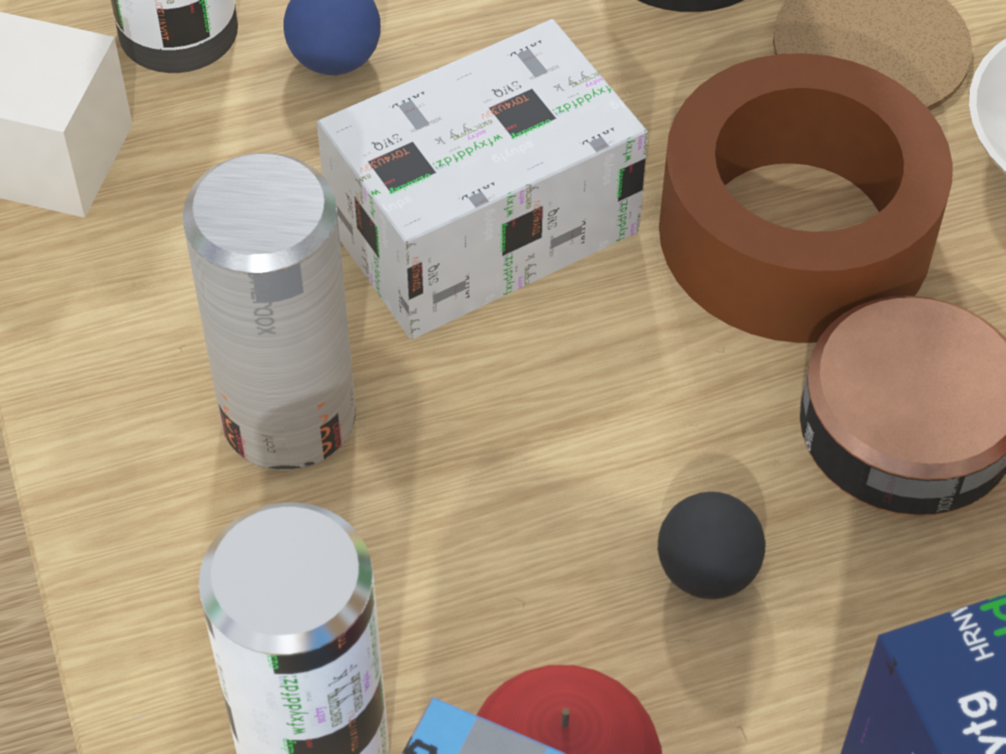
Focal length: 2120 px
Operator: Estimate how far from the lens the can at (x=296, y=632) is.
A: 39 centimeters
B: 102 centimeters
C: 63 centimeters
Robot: C
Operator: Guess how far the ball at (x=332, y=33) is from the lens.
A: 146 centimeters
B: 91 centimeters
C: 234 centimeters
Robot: B
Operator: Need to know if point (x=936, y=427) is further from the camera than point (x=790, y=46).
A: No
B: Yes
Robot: A
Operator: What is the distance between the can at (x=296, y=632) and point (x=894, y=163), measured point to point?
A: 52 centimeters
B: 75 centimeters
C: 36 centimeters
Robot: C
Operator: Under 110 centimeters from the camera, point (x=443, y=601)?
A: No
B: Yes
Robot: B
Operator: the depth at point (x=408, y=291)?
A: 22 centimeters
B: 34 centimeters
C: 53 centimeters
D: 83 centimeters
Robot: D
